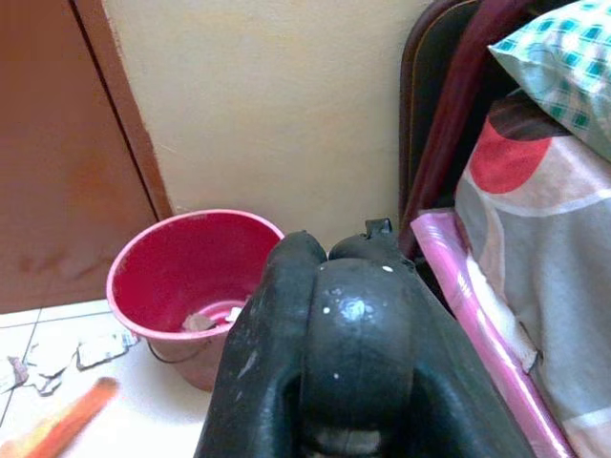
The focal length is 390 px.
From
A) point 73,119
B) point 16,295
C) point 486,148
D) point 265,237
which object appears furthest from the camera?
point 16,295

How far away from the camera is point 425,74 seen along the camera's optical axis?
0.591 metres

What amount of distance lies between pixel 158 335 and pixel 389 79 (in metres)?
0.542

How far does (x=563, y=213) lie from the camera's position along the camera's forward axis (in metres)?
0.421

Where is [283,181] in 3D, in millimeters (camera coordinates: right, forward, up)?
(-51, 760, 78)

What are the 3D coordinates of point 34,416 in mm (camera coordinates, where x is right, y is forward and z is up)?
(-534, 751, -379)

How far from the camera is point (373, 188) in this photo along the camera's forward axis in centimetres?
80.8

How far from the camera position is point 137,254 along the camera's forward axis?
0.704 meters

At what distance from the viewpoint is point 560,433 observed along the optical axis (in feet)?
1.412

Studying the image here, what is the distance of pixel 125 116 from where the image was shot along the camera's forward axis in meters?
0.622

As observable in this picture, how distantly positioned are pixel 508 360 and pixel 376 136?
1.387ft

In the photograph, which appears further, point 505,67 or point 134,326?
point 134,326

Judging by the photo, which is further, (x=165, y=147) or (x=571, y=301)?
(x=165, y=147)

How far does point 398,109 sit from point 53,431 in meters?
0.877

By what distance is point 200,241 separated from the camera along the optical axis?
30.80 inches

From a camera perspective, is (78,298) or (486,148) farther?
(78,298)

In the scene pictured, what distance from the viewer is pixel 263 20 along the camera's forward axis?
1.812ft

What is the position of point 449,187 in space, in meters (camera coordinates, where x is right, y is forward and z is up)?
(0.236, 0.659, 0.058)

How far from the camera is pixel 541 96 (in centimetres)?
44.4

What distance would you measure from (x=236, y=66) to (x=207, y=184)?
23.8 centimetres

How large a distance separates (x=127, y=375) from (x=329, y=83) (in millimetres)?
703

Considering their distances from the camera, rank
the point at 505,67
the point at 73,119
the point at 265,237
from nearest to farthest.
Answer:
the point at 505,67 → the point at 73,119 → the point at 265,237

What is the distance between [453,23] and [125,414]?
2.901ft
